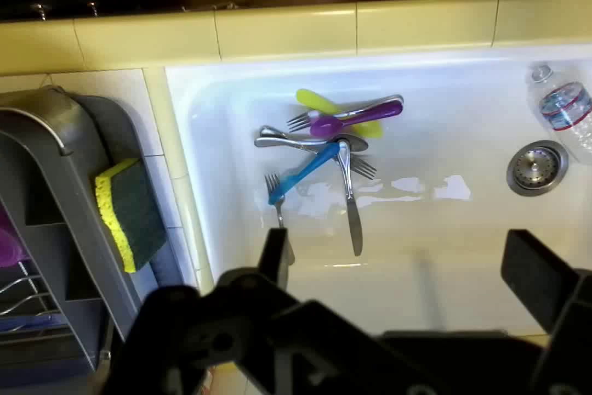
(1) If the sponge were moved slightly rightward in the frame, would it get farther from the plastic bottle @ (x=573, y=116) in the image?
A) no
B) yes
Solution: A) no
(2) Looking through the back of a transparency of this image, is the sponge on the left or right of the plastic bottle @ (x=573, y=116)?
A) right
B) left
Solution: A) right
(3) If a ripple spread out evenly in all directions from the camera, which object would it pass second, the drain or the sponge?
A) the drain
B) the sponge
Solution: A) the drain
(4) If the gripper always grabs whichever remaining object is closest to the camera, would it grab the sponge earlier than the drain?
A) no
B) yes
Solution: B) yes
